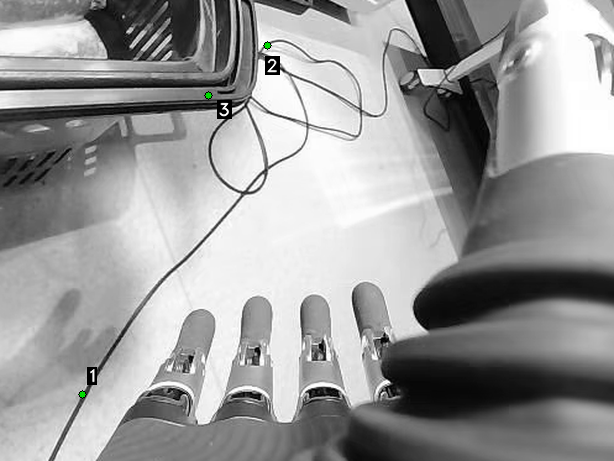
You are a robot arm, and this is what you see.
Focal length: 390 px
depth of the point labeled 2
Approximately 82.1 cm.
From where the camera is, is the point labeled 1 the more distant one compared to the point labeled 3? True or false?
True.
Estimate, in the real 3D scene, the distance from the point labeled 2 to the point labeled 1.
Approximately 71.9 cm.
